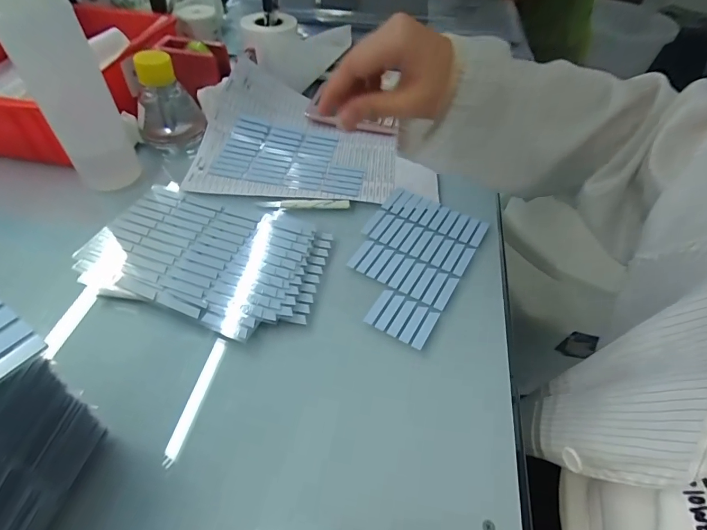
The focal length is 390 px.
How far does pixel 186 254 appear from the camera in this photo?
37.4cm

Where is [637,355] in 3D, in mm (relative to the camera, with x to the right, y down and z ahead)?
(197, 63, 273)

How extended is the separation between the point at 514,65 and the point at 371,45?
0.111m

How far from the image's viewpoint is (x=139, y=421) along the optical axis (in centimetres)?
29.0

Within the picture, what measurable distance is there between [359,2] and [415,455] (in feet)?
2.925

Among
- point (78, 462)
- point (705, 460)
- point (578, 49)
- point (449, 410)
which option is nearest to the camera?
point (705, 460)

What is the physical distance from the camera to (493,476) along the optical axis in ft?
0.982

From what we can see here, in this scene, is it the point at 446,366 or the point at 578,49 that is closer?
the point at 446,366

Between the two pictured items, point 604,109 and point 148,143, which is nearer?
point 604,109

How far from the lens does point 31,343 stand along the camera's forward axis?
6.30 inches

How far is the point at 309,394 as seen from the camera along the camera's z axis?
32.2cm

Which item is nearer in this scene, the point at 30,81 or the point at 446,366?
the point at 446,366

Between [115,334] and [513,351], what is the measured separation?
784 millimetres

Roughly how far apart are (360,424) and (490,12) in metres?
0.735

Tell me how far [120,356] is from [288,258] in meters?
0.160

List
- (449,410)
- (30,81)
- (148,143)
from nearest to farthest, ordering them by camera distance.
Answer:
(449,410) → (30,81) → (148,143)

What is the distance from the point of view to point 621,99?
13.03 inches

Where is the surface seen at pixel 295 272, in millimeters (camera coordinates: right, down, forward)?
(-54, 7, 365)

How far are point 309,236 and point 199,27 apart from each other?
0.462 m

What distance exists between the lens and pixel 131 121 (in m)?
0.489

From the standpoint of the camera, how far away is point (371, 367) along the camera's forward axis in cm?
32.5

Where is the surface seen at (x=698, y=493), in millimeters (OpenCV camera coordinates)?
(177, 117, 202)

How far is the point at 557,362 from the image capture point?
33.51 inches
